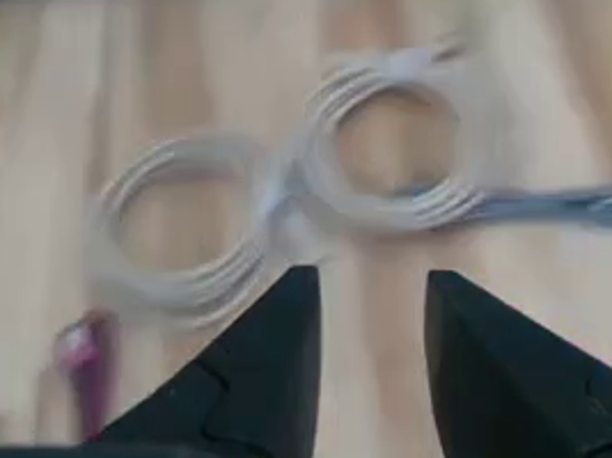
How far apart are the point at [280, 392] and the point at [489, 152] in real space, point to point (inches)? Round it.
The distance is about 19 in.
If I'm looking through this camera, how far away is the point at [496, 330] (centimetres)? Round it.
The point at [496, 330] sits about 9 cm away.
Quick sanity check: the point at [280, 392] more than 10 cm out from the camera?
nope
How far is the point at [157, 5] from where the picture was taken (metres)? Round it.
Close to 0.66 m.
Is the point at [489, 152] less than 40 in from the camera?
yep
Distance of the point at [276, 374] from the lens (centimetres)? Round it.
Depth: 7 cm.
